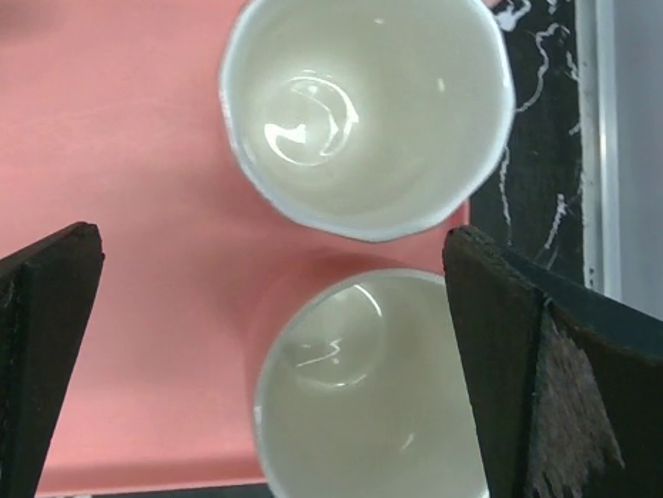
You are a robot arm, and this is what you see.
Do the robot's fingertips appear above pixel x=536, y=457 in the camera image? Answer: yes
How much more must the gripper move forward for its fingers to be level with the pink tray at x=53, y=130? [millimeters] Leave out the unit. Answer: 99
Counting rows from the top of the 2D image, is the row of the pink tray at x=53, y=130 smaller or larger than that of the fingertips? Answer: smaller
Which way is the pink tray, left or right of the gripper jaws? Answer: left
